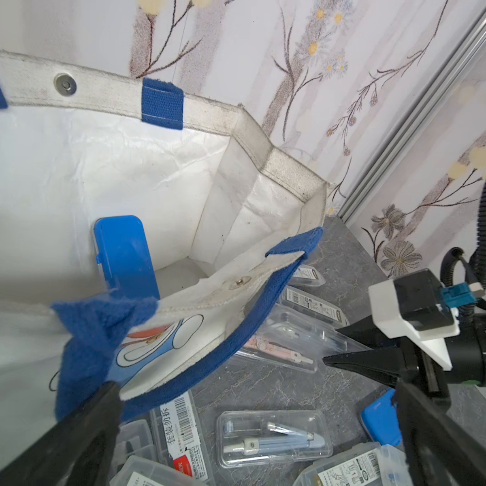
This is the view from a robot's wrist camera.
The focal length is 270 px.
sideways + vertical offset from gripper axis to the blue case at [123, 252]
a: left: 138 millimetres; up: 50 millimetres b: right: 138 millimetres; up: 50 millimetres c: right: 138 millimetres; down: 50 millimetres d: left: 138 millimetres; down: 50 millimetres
d

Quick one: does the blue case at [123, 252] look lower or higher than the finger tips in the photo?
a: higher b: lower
a

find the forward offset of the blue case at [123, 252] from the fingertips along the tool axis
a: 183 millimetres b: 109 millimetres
a

